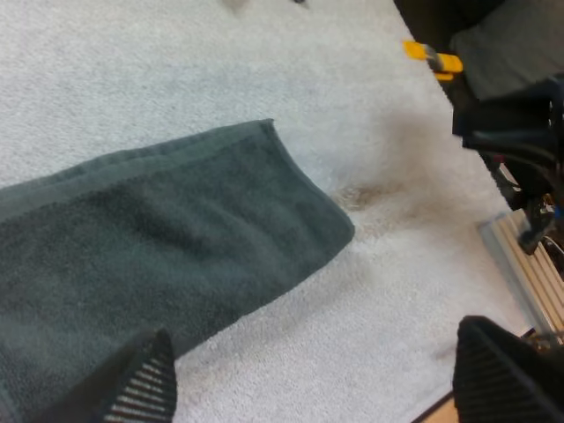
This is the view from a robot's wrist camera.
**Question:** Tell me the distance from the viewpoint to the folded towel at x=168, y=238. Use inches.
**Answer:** 15.3 in or so.

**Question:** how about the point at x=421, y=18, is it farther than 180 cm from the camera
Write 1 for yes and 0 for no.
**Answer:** 0

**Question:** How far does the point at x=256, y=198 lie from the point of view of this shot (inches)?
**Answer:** Maybe 17.8 in.

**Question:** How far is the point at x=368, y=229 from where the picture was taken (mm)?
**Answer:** 521 mm, roughly.

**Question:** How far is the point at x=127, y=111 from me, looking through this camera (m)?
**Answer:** 0.421 m, roughly.

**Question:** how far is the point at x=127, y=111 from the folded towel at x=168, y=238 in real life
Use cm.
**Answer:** It comes to 11.0 cm.

